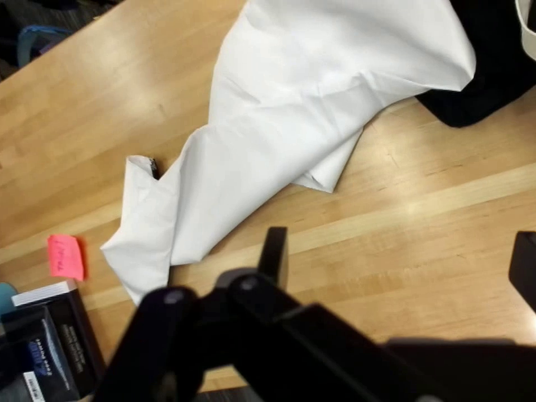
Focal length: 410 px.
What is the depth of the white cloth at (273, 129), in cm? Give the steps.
Real size: about 22.6 cm
Edges: (217, 58), (323, 191)
Apparent size = sqrt((323 - 217)^2 + (191 - 58)^2) = 170 px
Distance = focal length * real size / apparent size = 410 * 22.6 / 170 = 54.5 cm
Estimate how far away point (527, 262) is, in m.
0.148
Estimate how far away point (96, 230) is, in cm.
67.1
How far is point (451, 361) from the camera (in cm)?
8.8
